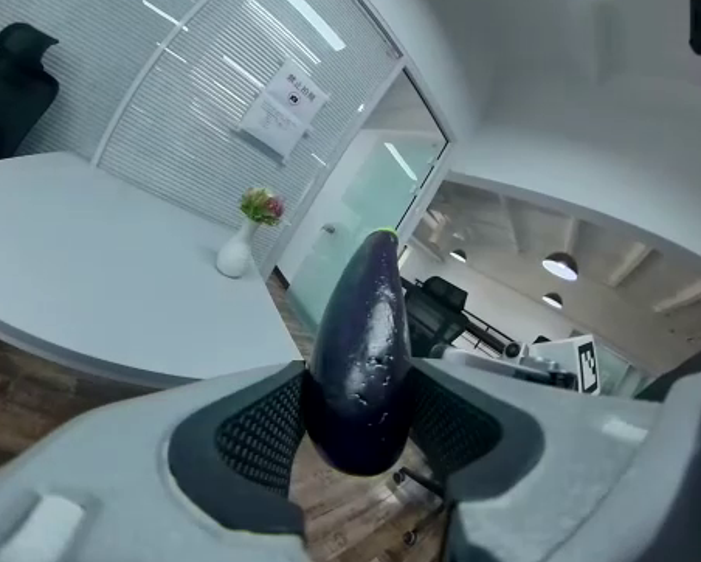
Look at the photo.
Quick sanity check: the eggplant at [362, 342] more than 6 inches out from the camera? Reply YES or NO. NO
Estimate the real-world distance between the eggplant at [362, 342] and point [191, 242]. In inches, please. 35.9 inches
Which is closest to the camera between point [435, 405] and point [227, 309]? Point [435, 405]
